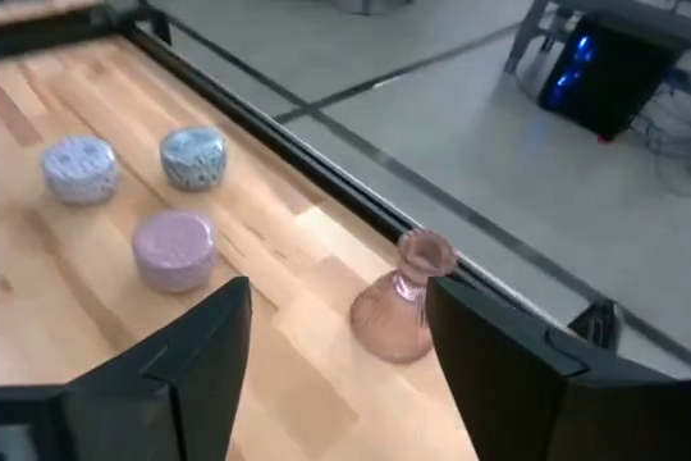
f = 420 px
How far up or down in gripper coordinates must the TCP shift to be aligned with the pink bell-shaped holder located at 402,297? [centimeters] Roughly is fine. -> down 9 centimeters
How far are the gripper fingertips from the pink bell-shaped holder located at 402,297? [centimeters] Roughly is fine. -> 19 centimeters
